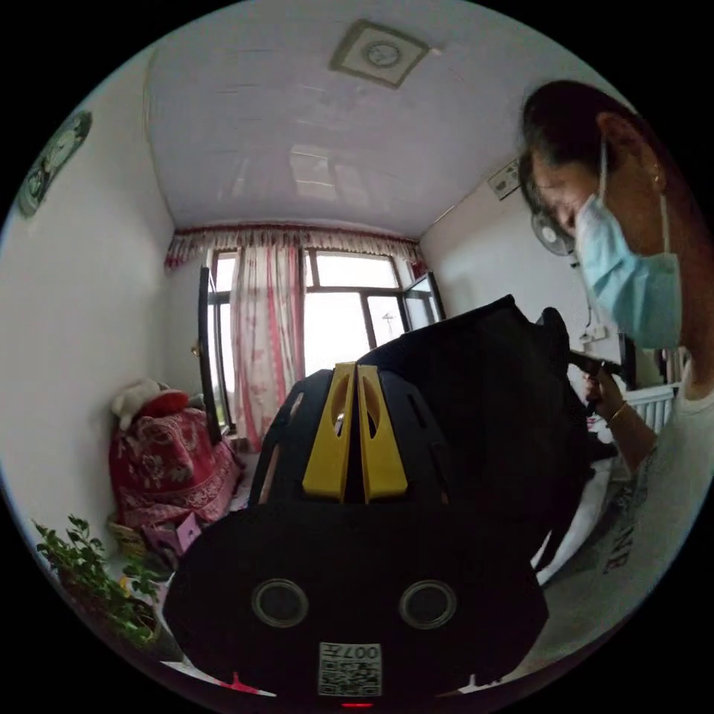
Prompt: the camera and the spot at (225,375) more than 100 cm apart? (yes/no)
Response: yes

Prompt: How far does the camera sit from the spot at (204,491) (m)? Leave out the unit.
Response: 0.949

